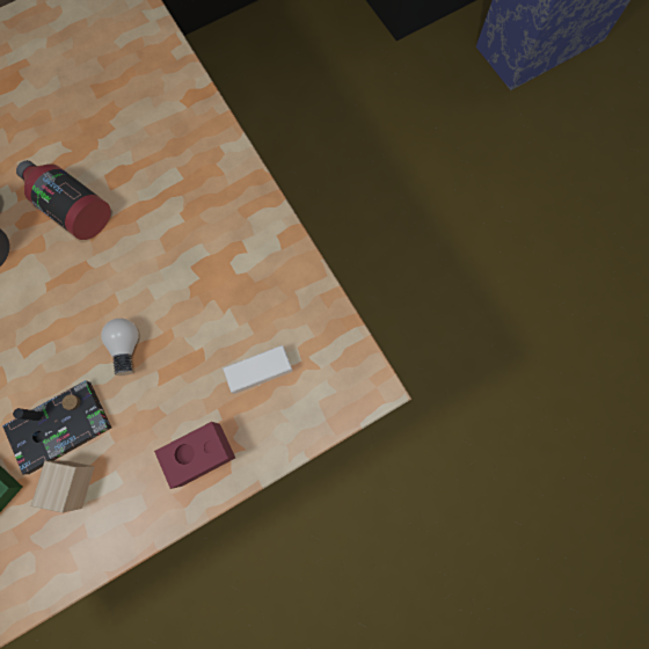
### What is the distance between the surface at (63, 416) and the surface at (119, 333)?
5.6 inches.

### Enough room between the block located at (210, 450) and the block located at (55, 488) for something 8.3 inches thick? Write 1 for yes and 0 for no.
0

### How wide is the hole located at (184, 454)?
1.0 inches.

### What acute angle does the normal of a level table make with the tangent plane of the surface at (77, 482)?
1°.

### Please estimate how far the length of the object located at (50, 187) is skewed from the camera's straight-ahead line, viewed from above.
50°.

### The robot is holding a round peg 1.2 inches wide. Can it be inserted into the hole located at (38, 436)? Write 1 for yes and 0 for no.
0

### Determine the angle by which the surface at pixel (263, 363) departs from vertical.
90°.

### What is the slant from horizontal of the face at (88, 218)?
90°.

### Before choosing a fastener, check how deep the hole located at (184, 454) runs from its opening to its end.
0.4 inches.

